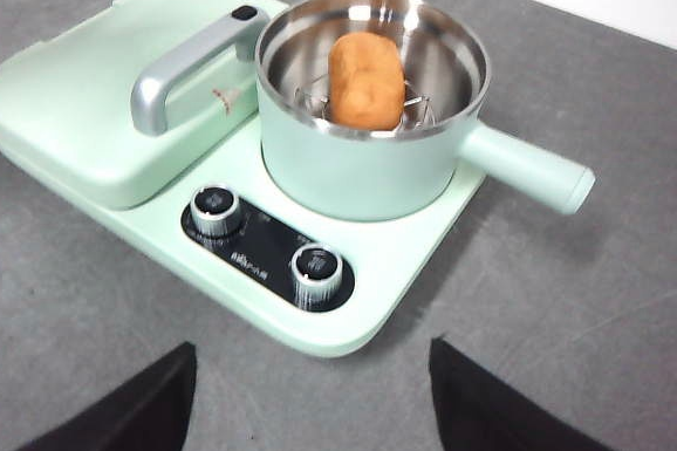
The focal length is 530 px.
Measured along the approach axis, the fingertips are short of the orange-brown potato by 25.5 centimeters.
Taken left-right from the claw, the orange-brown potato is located 3.5 centimeters to the right.
